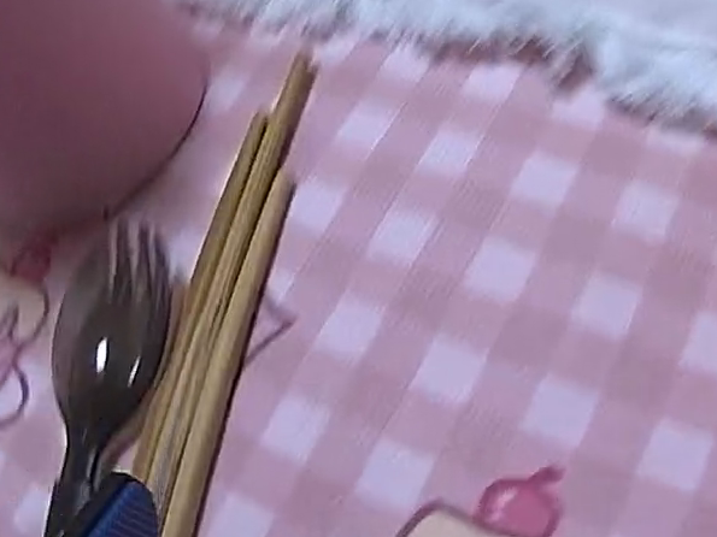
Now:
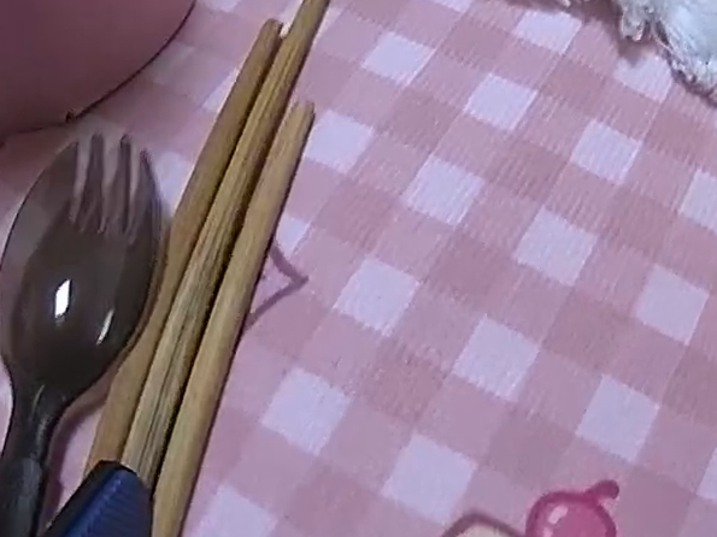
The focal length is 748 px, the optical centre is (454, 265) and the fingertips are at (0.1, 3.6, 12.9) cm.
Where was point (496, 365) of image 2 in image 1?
[450, 374]
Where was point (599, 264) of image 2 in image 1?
[540, 278]
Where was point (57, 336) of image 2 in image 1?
[98, 385]
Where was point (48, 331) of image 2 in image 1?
[91, 382]
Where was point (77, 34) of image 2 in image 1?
[100, 145]
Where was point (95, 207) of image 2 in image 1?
[127, 281]
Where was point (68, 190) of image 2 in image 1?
[105, 270]
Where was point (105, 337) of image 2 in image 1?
[133, 382]
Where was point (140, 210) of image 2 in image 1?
[159, 278]
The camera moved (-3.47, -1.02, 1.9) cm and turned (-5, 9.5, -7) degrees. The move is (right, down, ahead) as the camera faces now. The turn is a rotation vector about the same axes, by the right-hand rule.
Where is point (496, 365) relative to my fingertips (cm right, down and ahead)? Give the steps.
Match in image 1: (450, 374)
Lens distortion: small
Without the rotation = (450, 374) rotated by (5, -9.5, 7) degrees = (316, 300)
Parallax in x = 316 - 496 = -180 px
Pixels from centre = 316 - 454 = -138 px
Depth = (focal length * move right - pixels from centre * move ahead) / parallax = (748 * (-3.47) - (-138) * 1.9) / (-180) = (-2595.56 - (-262.2)) / (-180) = -2333.36 / (-180) = 13.0 cm
Right of the camera = (x - centre x) * depth / focal length = (496 - 454) * 13.0 / 748 = 0.7 cm
Down from the camera = (y - centre y) * depth / focal length = (365 - 265) * 13.0 / 748 = 1.7 cm
Offset = (right, down, depth) - fingertips = (0.7, 1.7, 13.0) - (0.1, 3.6, 12.9) = (0.6, -1.9, 0.1) cm
If I closed now, would that point be between the fingertips? no
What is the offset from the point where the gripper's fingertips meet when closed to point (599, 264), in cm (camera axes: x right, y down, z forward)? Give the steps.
Match in image 1: (540, 278)
Lens distortion: small
Without the rotation = (540, 278) rotated by (5, -9.5, 7) degrees = (418, 216)
Parallax in x = 418 - 599 = -181 px
Pixels from centre = 418 - 454 = -36 px
Depth = (focal length * move right - pixels from centre * move ahead) / parallax = (748 * (-3.47) - (-36) * 1.9) / (-181) = (-2595.56 - (-68.4)) / (-181) = -2527.16 / (-181) = 14.0 cm
Right of the camera = (x - centre x) * depth / focal length = (599 - 454) * 14.0 / 748 = 2.7 cm
Down from the camera = (y - centre y) * depth / focal length = (264 - 265) * 14.0 / 748 = 0.0 cm
Offset = (right, down, depth) - fingertips = (2.7, 0.0, 14.0) - (0.1, 3.6, 12.9) = (2.6, -3.6, 1.1) cm
If I closed now, would that point be between the fingertips? no
